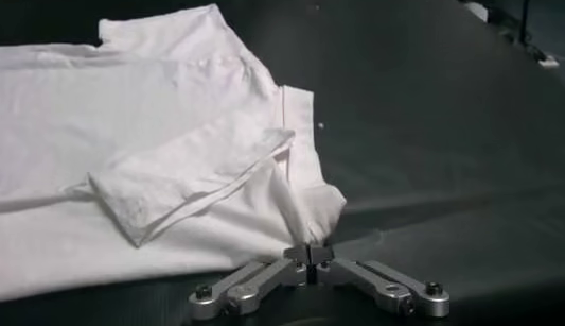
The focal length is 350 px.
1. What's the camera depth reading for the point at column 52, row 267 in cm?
Around 25.2cm.
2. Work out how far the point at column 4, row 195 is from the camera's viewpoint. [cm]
Around 27.5cm.
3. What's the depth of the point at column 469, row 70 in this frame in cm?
Around 42.7cm.
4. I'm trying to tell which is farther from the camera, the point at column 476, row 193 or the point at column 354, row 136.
The point at column 354, row 136.
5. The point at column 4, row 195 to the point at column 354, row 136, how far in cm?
Around 30.1cm.
